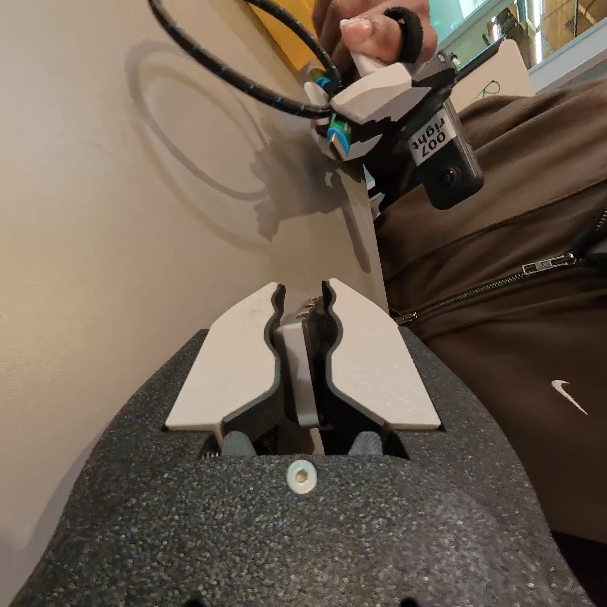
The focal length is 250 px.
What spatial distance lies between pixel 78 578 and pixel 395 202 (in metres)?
0.42

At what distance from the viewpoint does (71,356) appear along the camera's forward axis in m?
0.09

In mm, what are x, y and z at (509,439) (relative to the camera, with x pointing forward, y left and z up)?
(220, -178, -118)

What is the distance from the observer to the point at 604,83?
0.848 ft

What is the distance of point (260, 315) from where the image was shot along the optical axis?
0.330 ft

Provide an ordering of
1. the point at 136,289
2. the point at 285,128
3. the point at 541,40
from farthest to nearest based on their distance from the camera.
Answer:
1. the point at 541,40
2. the point at 285,128
3. the point at 136,289

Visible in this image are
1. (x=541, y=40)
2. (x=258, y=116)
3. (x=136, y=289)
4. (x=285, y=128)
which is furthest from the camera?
(x=541, y=40)

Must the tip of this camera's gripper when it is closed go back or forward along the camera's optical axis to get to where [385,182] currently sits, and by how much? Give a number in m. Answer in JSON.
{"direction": "forward", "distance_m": 0.282}

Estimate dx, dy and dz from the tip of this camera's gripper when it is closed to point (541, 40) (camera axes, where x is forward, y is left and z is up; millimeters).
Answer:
(3362, -3276, 3605)

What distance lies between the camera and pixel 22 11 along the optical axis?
0.12m

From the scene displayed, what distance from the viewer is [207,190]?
0.17 m

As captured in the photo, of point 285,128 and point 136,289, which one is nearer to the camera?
point 136,289

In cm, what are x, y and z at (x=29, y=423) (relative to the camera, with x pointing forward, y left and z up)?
(8.2, 8.8, -3.9)

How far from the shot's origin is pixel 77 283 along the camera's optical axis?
10.2cm

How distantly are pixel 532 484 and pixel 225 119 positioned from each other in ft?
1.26

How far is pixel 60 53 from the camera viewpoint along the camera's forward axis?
12.3 centimetres

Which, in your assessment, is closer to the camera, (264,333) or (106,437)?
(106,437)

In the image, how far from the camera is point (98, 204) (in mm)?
116

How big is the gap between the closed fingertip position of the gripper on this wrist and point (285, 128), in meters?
0.21

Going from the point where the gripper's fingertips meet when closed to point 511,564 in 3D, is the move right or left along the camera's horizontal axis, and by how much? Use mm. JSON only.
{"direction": "right", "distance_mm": 33}

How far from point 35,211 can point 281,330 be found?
0.11 m

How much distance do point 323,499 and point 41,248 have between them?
0.421ft

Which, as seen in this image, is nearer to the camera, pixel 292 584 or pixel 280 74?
pixel 292 584

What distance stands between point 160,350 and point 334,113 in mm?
161

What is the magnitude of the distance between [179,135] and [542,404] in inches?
13.36

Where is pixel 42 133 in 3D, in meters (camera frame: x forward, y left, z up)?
(0.108, 0.111, 0.072)

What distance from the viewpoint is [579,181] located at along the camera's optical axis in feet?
0.76
